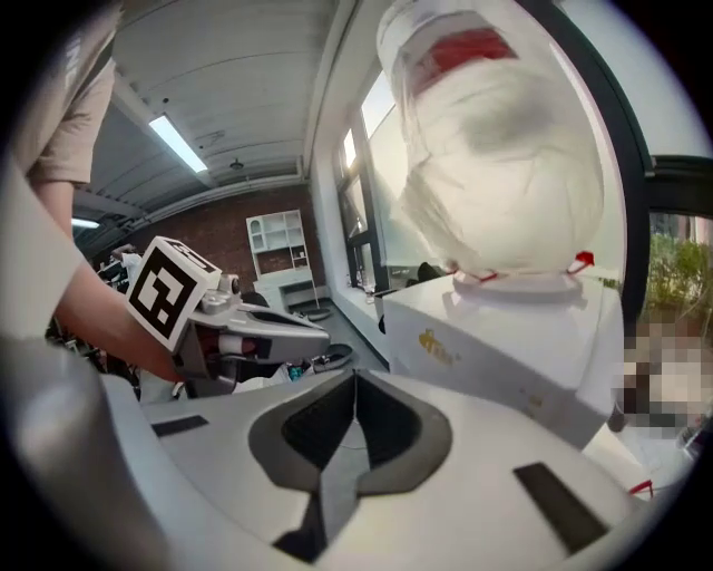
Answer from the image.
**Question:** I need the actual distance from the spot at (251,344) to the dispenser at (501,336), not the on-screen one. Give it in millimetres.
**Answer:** 209mm

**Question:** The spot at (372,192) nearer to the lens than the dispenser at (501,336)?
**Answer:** nope

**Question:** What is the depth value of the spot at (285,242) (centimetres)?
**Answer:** 295.6cm

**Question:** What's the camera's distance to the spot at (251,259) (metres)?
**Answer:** 2.940m

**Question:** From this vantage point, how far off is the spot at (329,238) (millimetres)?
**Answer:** 2399mm

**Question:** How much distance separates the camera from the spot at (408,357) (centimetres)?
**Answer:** 22.9cm

